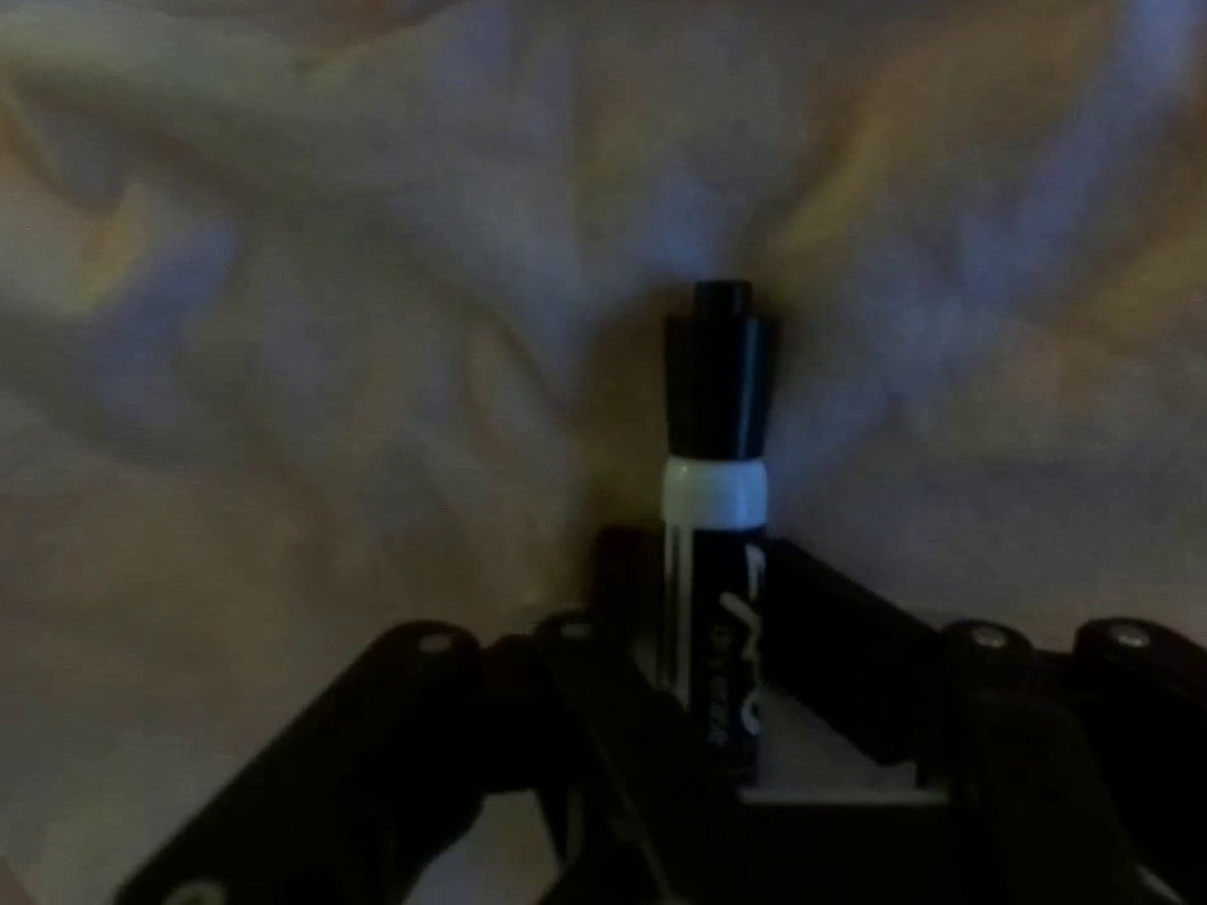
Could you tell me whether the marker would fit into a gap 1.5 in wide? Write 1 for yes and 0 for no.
1
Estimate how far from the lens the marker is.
Looks like 5.6 in.
